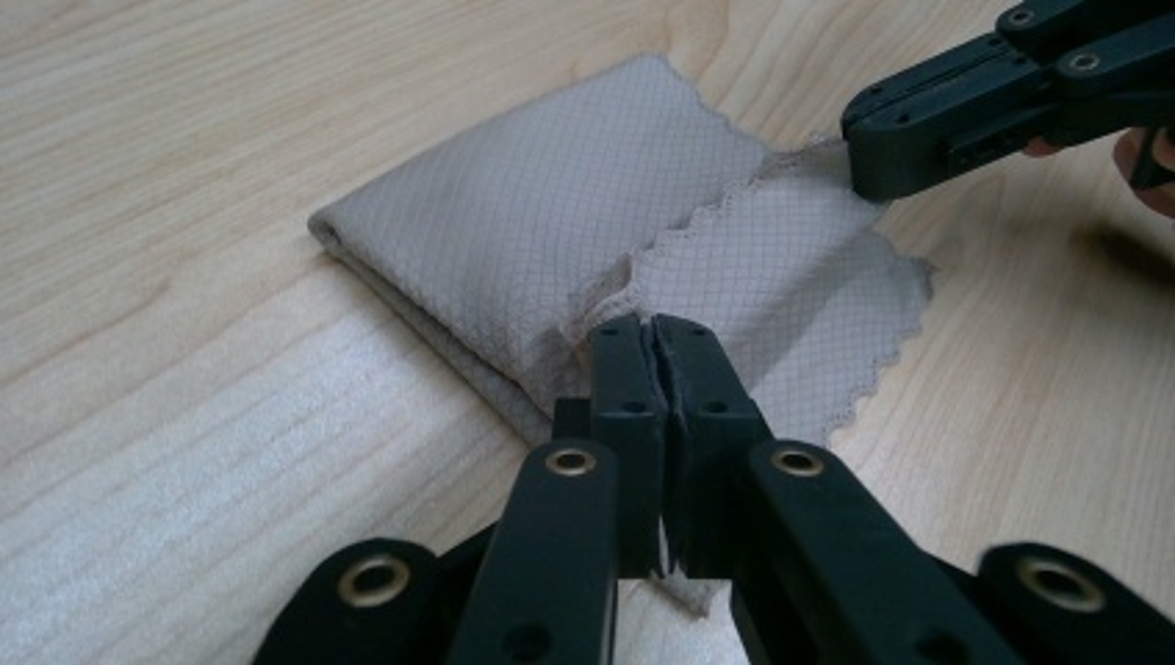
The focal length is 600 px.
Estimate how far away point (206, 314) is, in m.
0.125
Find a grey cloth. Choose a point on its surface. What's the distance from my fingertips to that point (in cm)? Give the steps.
Where the fingertips would meet: pixel (642, 367), depth ≈ 11.2 cm
Grey cloth: pixel (602, 209), depth ≈ 14.9 cm
Forward = object depth - fingertip depth = 14.9 - 11.2 = 3.7 cm
Right of the fingertips ≈ -0.6 cm
Down from the fingertips ≈ -3.7 cm
Total distance = √(forward² + right² + down²) = √(3.7² + (-0.6)² + (-3.7)²) = 5.3 cm
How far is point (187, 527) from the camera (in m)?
0.105
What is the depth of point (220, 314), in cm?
12.6
